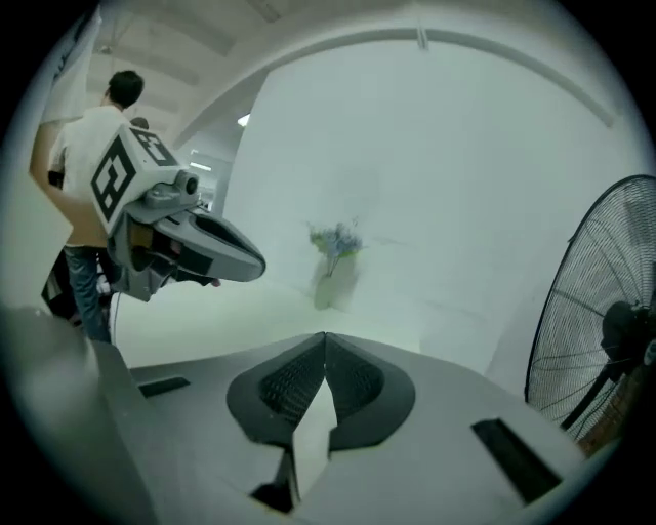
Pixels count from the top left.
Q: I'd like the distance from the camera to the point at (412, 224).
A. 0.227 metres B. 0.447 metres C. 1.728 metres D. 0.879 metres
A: B
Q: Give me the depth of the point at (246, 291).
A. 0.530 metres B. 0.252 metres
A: A
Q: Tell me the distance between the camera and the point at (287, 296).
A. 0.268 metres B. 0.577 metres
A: B
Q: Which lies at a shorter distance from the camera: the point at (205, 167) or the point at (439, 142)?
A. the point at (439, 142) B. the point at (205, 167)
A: A
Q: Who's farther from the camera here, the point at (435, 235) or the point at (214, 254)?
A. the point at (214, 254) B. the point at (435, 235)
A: B
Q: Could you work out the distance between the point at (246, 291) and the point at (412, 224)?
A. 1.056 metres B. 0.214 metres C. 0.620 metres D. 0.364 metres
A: C
